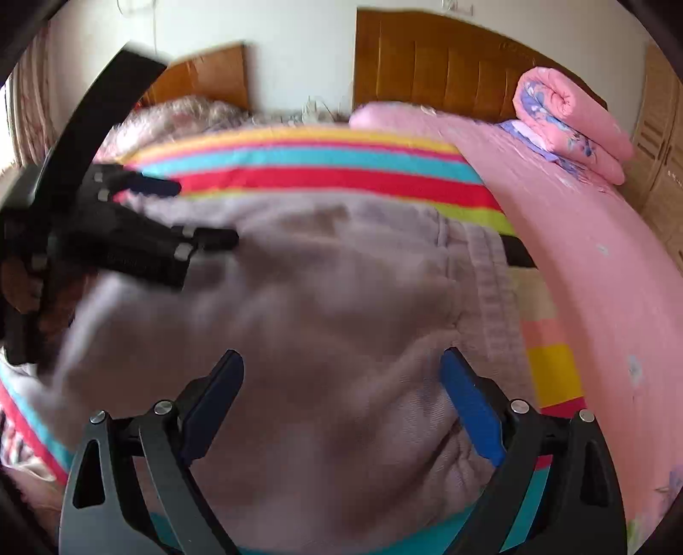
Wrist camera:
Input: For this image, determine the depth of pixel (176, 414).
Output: Roughly 2.5 inches
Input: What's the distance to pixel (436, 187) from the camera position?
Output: Roughly 11.9 inches
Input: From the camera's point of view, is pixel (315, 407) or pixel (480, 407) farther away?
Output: Pixel (315, 407)
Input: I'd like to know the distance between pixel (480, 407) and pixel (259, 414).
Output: Roughly 4.1 inches
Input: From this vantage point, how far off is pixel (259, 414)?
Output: Roughly 4.8 inches
